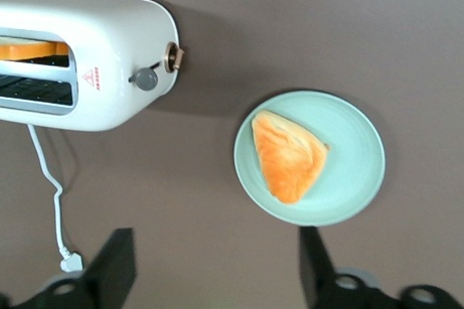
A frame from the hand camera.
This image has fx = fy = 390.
width across the orange pastry at 287,155 - 107mm
closer: the cream-white toaster at 58,62 or the orange pastry at 287,155 - The cream-white toaster
the pale green plate at 354,167 camera range - 522mm
